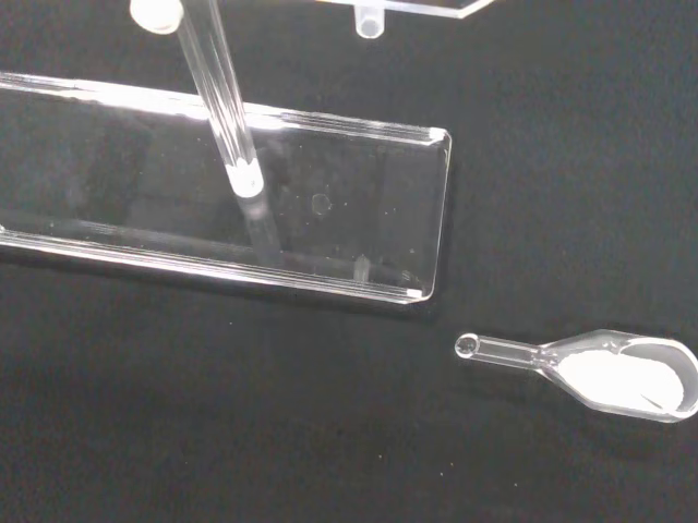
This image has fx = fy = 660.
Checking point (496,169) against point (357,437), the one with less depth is point (357,437).
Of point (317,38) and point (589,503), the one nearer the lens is point (589,503).
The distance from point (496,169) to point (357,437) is 15.6 cm.
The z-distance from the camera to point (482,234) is 33.4 cm.
